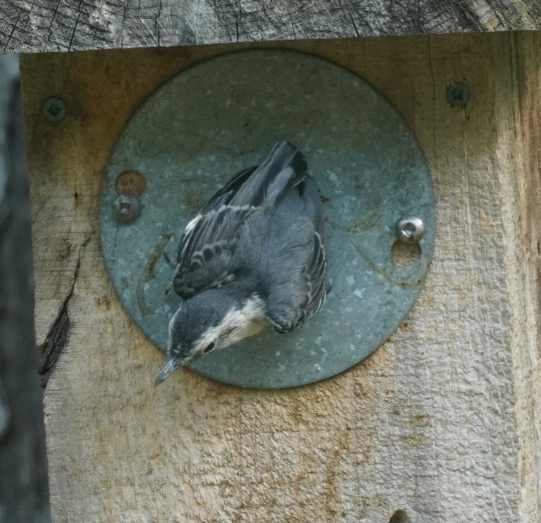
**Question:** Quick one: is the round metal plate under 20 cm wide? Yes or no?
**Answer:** yes

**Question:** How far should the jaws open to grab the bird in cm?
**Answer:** 6

